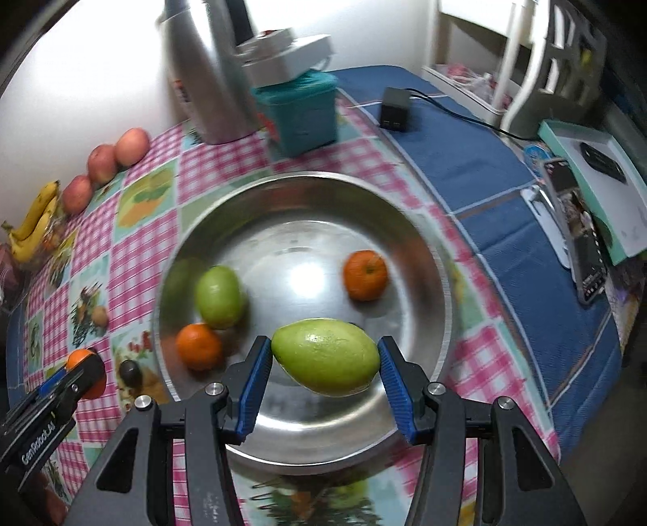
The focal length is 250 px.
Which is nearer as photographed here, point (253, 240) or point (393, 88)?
point (253, 240)

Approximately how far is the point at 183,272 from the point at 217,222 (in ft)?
0.174

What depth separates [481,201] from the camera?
21.4cm

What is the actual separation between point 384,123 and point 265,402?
322 millimetres

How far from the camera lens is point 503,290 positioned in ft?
0.581

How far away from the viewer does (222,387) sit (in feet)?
0.250

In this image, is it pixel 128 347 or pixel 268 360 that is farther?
pixel 128 347

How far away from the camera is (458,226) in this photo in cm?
20.5

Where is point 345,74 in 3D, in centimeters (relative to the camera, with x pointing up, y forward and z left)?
(38.5, 35.1, -4.3)

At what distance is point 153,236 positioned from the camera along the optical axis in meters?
0.237

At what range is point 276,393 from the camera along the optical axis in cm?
16.7

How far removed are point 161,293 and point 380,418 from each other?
0.620 ft

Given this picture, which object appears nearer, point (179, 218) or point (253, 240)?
point (253, 240)

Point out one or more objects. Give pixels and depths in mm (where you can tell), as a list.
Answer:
- bowl [429,259]: 165 mm
- green guava [326,355]: 104 mm
- black adapter [394,109]: 236 mm
- phone [582,239]
- white box [595,178]

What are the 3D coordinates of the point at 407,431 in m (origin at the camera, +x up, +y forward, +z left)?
(-0.050, 0.067, -0.028)

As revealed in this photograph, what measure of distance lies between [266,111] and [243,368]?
0.239 m

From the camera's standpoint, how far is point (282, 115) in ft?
0.661

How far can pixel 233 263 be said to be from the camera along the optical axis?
210mm
